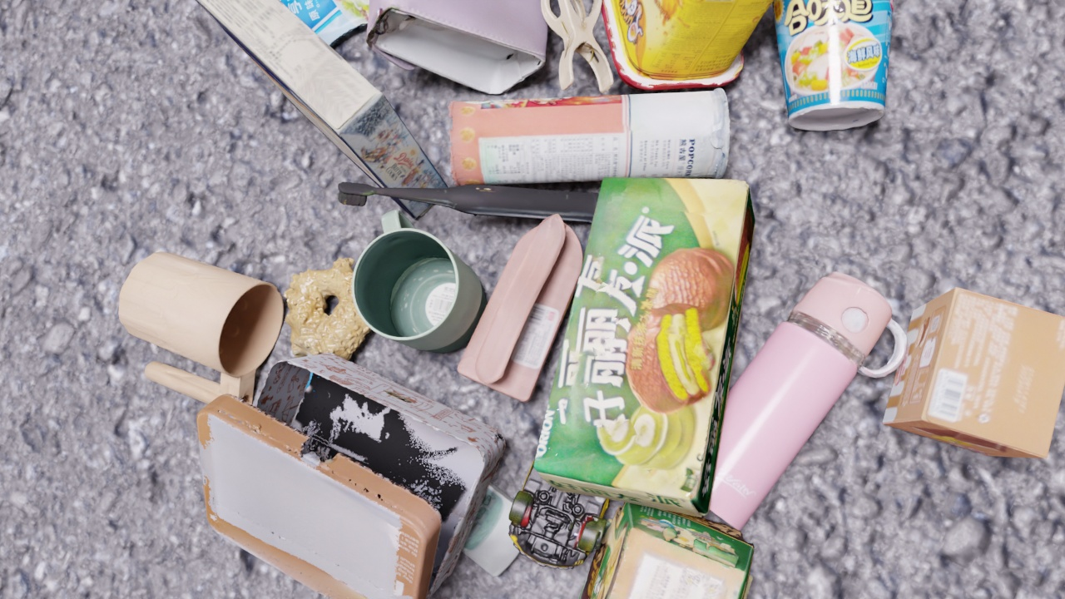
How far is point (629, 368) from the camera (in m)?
0.526
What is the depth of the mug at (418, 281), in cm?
60.7
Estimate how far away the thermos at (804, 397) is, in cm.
56.5
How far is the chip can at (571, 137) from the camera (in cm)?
61.0
